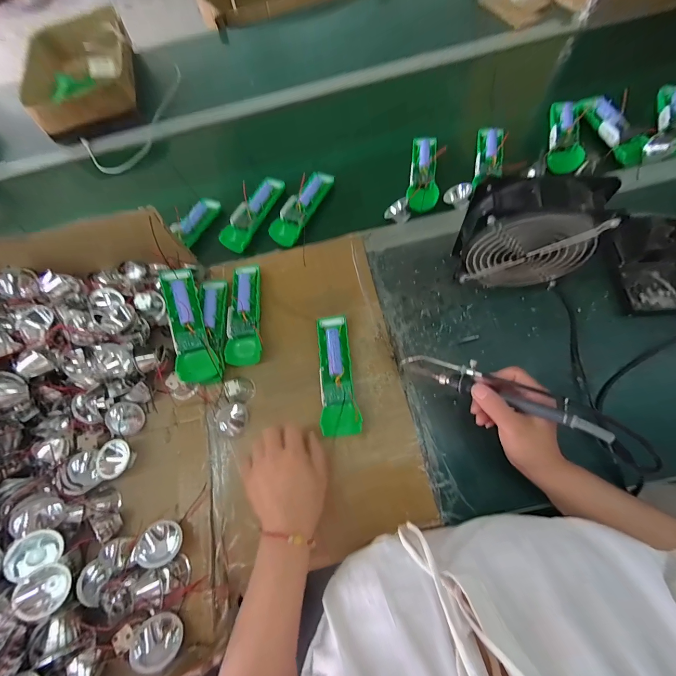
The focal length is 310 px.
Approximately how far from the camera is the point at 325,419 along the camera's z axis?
14.88 inches

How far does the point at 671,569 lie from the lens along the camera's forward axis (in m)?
0.191

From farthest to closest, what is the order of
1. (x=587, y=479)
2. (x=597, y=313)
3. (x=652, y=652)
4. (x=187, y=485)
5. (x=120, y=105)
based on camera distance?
(x=120, y=105) → (x=597, y=313) → (x=187, y=485) → (x=587, y=479) → (x=652, y=652)

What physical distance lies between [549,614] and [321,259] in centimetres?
44.5

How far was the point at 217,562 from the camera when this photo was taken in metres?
0.340

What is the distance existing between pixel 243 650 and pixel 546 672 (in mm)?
227

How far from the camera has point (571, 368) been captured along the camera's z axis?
39.4cm

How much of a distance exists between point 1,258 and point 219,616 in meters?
0.500

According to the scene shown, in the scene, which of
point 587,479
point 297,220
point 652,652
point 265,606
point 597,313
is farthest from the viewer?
point 297,220

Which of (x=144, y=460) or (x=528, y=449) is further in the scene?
(x=144, y=460)

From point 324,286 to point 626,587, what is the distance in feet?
1.360

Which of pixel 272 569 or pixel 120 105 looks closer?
pixel 272 569

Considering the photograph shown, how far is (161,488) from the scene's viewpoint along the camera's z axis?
37.8cm

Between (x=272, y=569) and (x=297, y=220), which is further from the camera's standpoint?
(x=297, y=220)

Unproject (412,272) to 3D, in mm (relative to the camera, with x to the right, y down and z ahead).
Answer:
(116, -102, 474)

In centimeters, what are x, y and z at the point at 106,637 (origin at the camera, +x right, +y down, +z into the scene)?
(-21.8, 28.3, 28.9)

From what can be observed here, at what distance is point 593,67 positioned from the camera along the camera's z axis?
569mm

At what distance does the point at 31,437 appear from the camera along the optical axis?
1.183ft

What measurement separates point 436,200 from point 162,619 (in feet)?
2.013

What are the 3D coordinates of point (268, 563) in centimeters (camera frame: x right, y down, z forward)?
(-6.5, 20.8, 28.2)

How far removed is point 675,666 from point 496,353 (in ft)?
0.990

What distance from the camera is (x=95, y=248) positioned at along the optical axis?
46.4 cm

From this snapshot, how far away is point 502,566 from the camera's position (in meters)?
0.223
